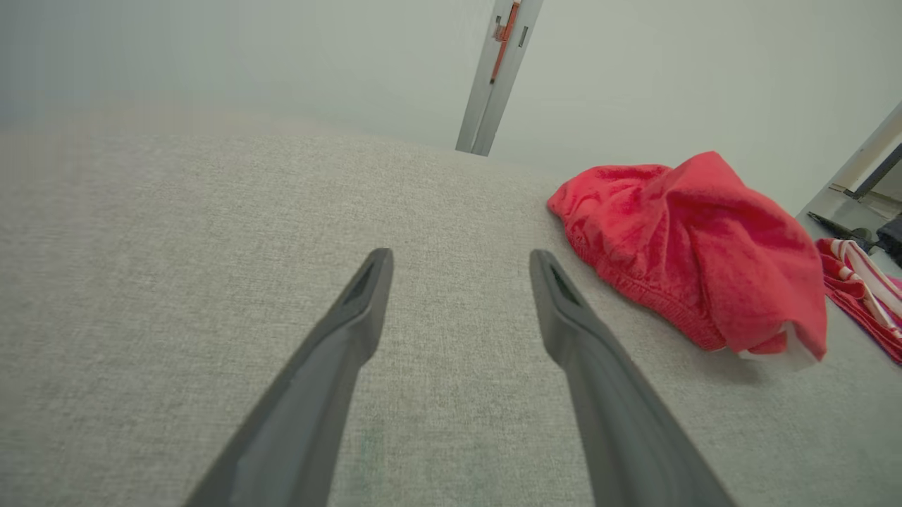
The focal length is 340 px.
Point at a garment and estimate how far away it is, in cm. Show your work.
Location: (684, 238)
Edge pixels: (601, 166), (823, 355)
Span in the image = sqrt((823 - 601)^2 + (355 - 166)^2) = 292 px
Physical span ≈ 21.3 cm
Distance = focal length * physical span / span in the image = 340 * 21.3 / 292 = 24.8 cm
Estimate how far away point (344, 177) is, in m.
0.298
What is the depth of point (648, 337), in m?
0.236
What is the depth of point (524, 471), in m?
0.156
